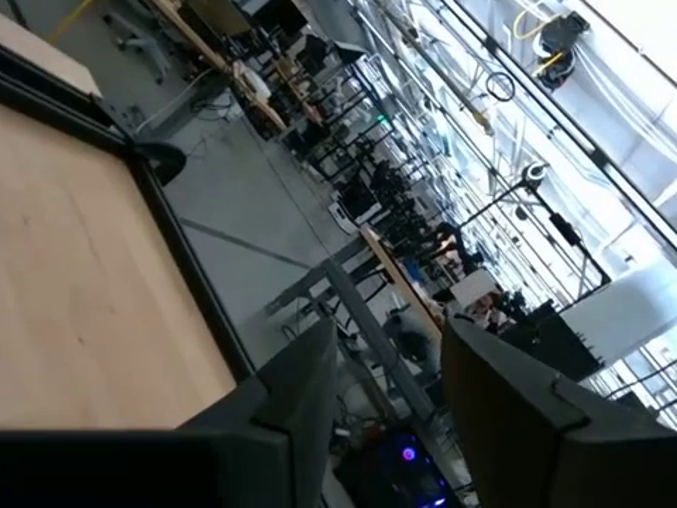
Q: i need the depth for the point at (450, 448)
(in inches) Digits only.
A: 101.2
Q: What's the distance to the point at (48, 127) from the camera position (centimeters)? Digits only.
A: 47.0
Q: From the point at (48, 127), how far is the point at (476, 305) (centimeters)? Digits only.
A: 283.0
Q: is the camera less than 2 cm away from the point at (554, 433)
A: No.
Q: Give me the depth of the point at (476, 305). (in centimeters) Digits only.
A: 298.5
